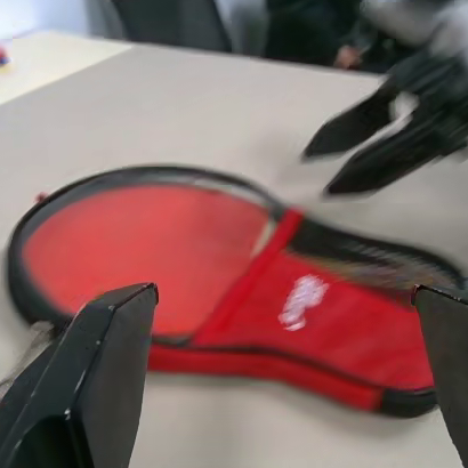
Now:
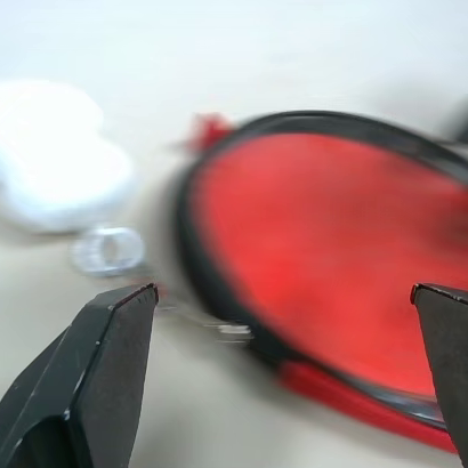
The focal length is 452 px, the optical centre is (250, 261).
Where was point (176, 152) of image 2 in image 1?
hidden
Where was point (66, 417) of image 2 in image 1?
on the gripper
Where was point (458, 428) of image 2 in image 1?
on the gripper
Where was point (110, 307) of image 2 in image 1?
on the gripper
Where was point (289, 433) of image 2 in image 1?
out of view
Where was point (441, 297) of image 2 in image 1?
on the gripper
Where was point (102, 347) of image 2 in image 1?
on the gripper
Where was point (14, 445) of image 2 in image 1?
on the gripper
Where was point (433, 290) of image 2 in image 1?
on the gripper
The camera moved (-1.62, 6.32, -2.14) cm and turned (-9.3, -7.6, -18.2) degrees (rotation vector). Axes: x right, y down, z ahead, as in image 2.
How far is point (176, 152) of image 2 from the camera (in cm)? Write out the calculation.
In image 1: hidden, so can't triangulate
Depth ≈ 24.4 cm
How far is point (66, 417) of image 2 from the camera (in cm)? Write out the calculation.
In image 1: it moves with the camera, so can't triangulate
Depth ≈ 5.9 cm
